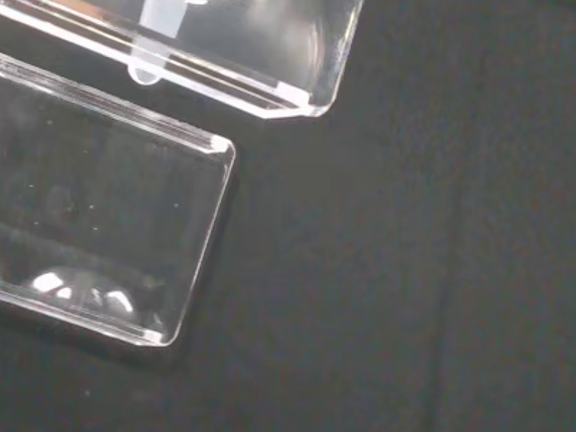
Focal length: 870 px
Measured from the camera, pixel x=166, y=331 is 0.348 m away.
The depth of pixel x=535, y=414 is 0.383 m.
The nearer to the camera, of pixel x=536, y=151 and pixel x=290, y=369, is pixel x=290, y=369.
